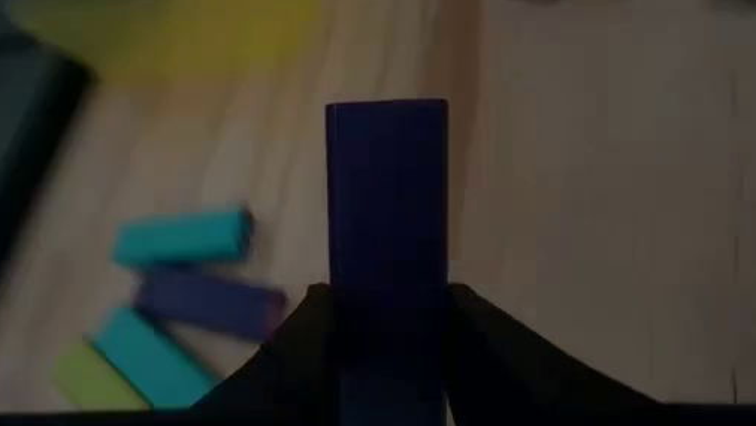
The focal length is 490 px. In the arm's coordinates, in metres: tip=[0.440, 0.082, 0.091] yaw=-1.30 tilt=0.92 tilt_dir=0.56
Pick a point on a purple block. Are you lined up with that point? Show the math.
Purple block: at (386, 233)
Going straight down, the gripper lands at: (393, 307)
Offset right in the image ~ 0.005 m
Offset up in the image ~ 0.008 m
Image right, in the arm's axes = (cos(yaw), sin(yaw)) = (cos(-1.30), sin(-1.30)) = (0.267, -0.964)
Image up, in the arm's axes = (-sin(yaw), cos(yaw)) = (0.964, 0.267)
Move = offset right * image right + offset up * image up = 0.005 * (0.267, -0.964) + 0.008 * (0.964, 0.267) = (0.009, -0.003) m
New position = tip + move = (0.440, 0.082) + (0.009, -0.003) = (0.449, 0.079) m
Distance to move = sqrt(0.009**2 + (-0.003)**2) = 0.009 m
Lined up (within 0.02 m)? 0.009 < 0.02, so yes
